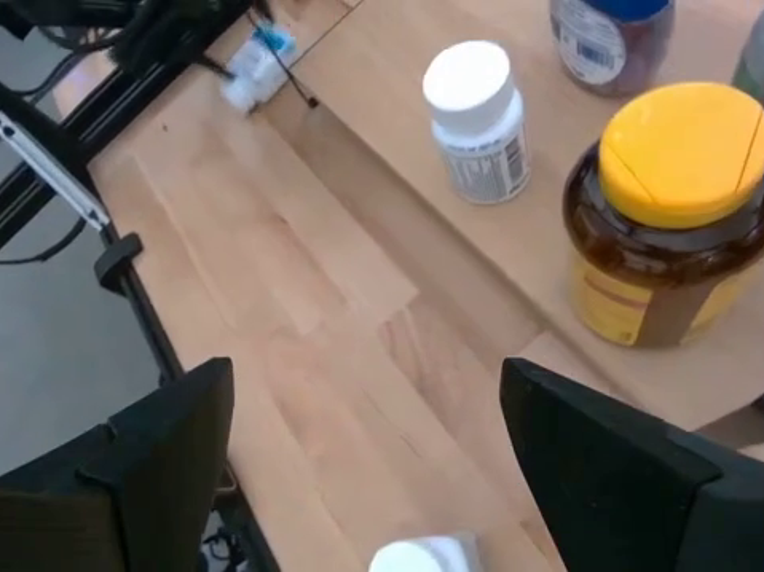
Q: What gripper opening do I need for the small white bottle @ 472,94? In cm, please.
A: 4.7
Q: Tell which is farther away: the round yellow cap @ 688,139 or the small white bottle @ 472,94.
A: small white bottle
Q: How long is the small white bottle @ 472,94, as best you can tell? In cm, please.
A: 9.7
